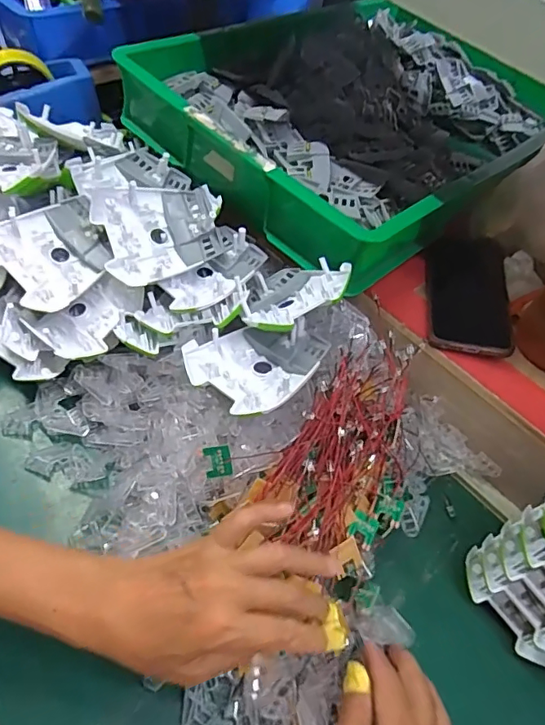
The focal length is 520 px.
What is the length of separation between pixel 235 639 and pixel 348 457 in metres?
0.173

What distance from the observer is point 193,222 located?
497mm

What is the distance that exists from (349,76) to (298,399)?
45.3 centimetres

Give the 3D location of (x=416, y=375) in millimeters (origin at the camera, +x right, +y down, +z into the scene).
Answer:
(141, 12, 504)

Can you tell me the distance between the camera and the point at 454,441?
1.628 ft

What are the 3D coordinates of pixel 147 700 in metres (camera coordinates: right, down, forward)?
(-0.085, 0.231, 0.352)

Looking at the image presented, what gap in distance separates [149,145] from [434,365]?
1.300 feet

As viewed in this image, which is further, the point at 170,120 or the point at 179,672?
the point at 170,120

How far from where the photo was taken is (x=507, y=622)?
1.373 ft

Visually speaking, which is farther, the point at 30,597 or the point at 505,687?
the point at 505,687

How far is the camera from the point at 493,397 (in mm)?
460

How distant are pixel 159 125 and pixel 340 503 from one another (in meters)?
0.517

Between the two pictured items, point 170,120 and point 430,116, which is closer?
point 170,120

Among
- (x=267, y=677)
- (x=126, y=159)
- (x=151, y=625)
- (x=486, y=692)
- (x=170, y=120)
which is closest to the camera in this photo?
(x=151, y=625)

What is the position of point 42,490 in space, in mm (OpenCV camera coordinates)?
(-192, 107, 430)

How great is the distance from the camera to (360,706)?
329mm

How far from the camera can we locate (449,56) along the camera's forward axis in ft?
2.463

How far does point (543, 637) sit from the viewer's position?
0.388m

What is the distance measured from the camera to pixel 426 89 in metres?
0.736

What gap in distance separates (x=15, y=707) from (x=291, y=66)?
2.232 ft

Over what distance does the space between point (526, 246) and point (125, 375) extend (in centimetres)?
42.0

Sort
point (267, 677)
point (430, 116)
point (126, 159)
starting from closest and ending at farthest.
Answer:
point (267, 677)
point (126, 159)
point (430, 116)

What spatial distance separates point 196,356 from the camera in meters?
0.439
